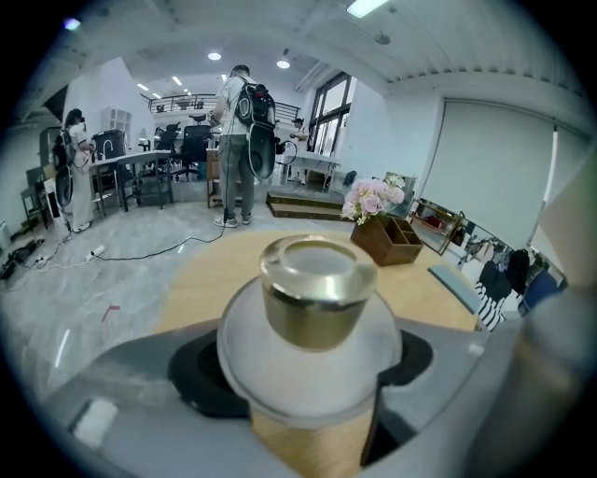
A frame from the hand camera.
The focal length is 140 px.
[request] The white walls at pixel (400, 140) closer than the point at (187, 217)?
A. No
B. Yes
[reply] A
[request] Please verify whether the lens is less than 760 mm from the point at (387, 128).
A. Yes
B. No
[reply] B
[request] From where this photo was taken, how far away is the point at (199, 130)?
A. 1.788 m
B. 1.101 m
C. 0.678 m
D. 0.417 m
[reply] A
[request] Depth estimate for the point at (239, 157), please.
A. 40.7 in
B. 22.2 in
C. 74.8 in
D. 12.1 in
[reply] A
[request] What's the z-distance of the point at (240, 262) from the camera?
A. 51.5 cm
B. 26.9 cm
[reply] B
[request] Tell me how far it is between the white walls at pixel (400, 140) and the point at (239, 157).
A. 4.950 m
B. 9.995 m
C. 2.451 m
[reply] C
